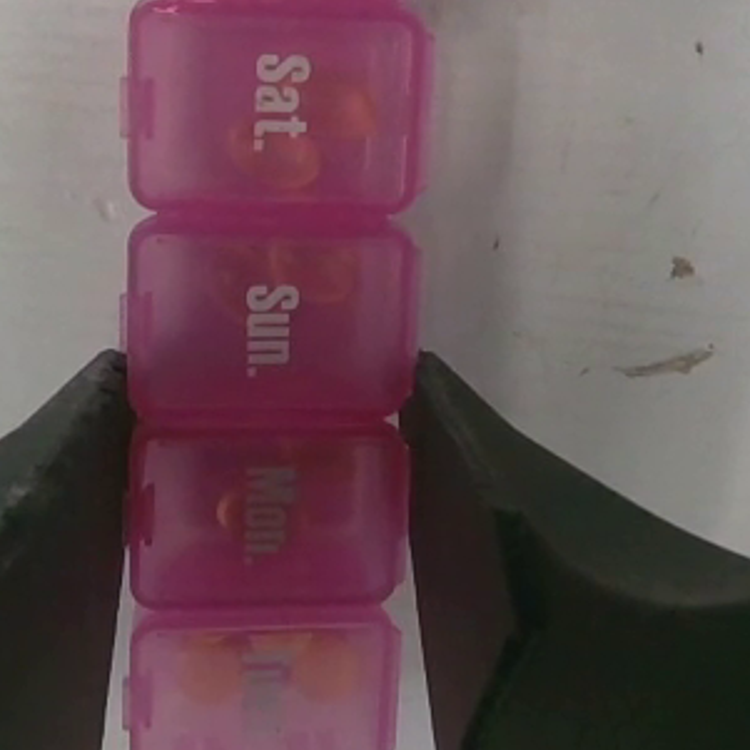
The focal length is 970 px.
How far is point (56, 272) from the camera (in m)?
0.148
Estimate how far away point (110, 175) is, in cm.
14.7
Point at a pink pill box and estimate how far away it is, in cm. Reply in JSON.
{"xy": [257, 698], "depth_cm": 13.8}
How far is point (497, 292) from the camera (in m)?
0.156
